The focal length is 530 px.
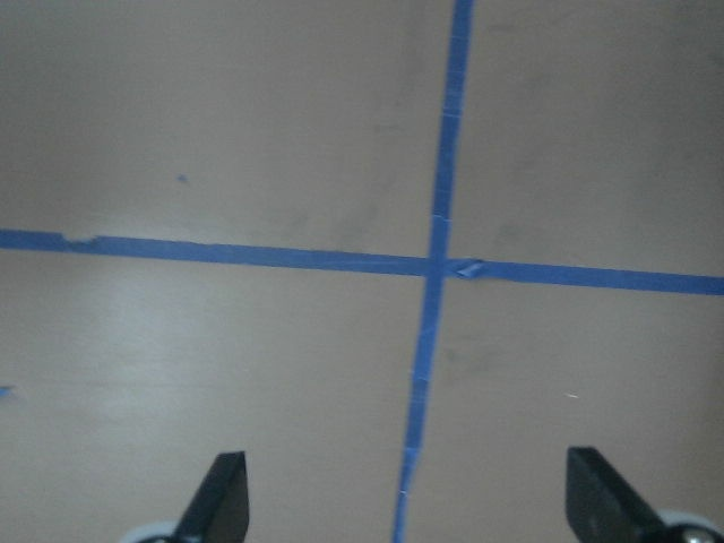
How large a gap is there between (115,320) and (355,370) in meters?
0.128

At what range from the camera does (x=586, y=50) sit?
0.843 ft

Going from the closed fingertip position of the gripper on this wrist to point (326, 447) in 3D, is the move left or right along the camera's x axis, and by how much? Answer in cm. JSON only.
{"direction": "left", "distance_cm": 3.3}

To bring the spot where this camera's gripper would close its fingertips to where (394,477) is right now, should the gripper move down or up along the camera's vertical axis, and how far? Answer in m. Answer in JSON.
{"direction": "down", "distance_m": 0.056}

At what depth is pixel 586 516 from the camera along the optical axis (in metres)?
0.133

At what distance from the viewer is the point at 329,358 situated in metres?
0.279

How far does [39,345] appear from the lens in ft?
0.896

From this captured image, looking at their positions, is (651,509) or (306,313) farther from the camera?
(306,313)

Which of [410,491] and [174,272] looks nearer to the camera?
[174,272]

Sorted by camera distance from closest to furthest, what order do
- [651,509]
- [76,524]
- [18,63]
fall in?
[651,509] < [18,63] < [76,524]

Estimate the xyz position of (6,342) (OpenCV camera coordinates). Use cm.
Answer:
(-18.6, 3.6, 27.2)

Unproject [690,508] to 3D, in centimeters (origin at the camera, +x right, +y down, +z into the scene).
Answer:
(18.8, 13.5, 30.0)

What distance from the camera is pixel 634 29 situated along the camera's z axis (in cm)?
25.6

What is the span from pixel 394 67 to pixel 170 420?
0.712 ft

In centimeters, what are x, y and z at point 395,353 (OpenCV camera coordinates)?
(1.7, 4.3, 28.0)

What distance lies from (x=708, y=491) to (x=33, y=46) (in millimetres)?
429

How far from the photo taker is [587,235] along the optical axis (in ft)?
0.894

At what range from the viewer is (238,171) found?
0.860ft

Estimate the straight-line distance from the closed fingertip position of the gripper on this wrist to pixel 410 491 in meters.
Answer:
0.148

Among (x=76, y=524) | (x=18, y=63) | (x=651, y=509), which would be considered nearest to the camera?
(x=651, y=509)

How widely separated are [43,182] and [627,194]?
0.295m

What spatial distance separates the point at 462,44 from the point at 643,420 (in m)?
0.223

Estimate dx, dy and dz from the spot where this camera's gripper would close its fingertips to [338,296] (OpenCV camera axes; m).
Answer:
(-0.025, -0.046, 0.113)

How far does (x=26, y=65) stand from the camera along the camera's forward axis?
25.1cm

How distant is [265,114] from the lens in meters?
0.258

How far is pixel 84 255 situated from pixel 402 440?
0.634ft
